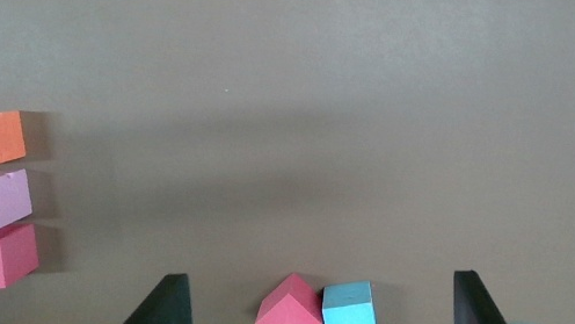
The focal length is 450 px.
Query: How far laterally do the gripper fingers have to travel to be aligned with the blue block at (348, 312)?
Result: That's 0.9 cm right.
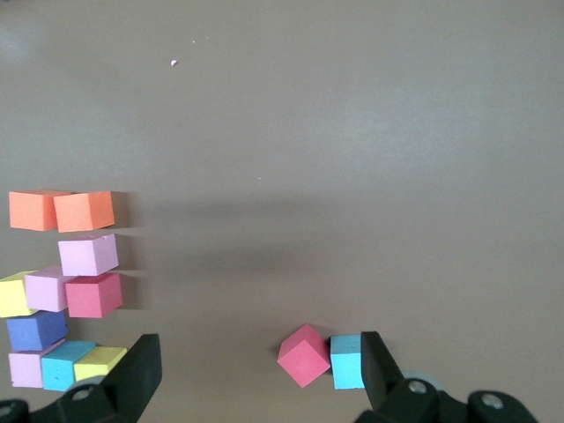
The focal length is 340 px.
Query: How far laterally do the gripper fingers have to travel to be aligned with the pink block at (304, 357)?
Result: That's 4.5 cm right.
